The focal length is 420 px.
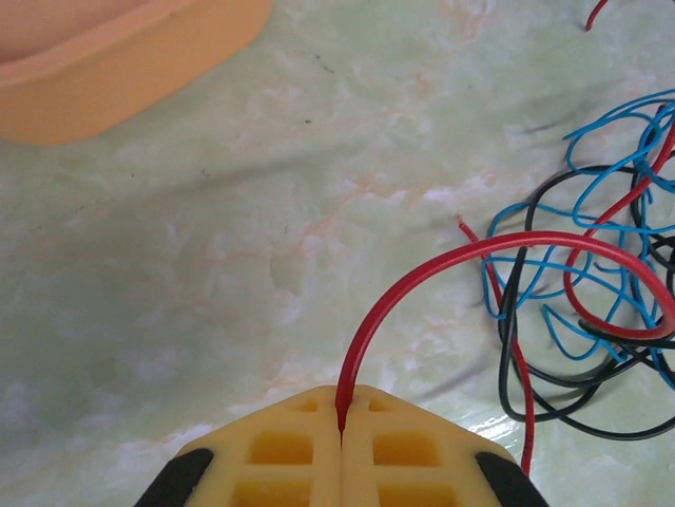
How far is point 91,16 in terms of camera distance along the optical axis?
17.5 cm

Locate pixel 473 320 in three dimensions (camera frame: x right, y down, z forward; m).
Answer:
(0.064, 0.032, 0.196)

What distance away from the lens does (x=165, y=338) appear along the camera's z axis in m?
0.164

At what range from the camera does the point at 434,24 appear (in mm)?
218

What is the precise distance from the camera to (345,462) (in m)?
0.062

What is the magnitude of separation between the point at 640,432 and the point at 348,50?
23.8 cm

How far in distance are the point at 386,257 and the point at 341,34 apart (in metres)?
0.113

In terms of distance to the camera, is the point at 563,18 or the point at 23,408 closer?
the point at 23,408

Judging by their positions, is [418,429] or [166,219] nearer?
[418,429]

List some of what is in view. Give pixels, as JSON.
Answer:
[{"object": "red cable", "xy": [412, 277]}]

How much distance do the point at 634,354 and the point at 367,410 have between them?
18.0 centimetres

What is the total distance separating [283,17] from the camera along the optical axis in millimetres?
199

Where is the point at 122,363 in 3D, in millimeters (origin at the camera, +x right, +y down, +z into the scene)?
(-83, 43, 159)

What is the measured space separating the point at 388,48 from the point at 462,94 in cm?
4.5

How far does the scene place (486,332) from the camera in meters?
0.196

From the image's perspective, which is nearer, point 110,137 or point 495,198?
point 110,137

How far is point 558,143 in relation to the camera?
8.84 inches

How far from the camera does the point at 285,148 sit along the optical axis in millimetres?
189
